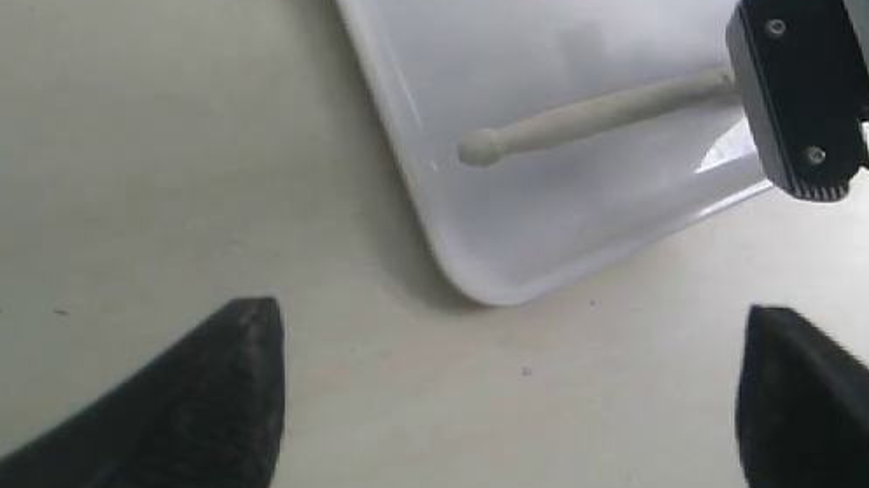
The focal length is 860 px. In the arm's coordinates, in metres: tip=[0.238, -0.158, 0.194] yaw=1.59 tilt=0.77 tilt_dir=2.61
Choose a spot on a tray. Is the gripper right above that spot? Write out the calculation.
Tray: pixel (504, 25)
Spot straight below the gripper: (241, 374)
Gap right in the picture ≈ 0.102 m
Gap up in the picture ≈ 0.151 m
Picture right, in the arm's axes = (cos(yaw), sin(yaw)) = (cos(1.59), sin(1.59)) = (-0.019, 1.000)
Picture up, in the arm's axes = (-sin(yaw), cos(yaw)) = (-1.000, -0.019)
Move = gap right × picture right + gap up × picture up = 0.102 × (-0.019, 1.000) + 0.151 × (-1.000, -0.019) = (-0.153, 0.099) m
Target = tip + move = (0.238, -0.158) + (-0.153, 0.099) = (0.085, -0.059) m
Distance to move = √((-0.153)² + 0.099²) = 0.182 m
Lined up (within 0.02 m)? 0.182 ≥ 0.02, so no
